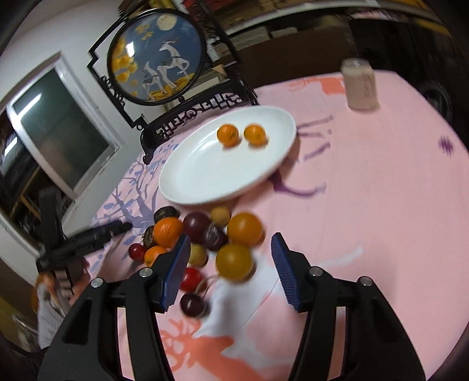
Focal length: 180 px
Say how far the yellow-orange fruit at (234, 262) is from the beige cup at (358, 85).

324 mm

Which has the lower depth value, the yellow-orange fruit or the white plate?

the yellow-orange fruit

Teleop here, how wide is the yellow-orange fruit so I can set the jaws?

37 mm

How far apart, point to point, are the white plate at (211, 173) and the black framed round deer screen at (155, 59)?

383 mm

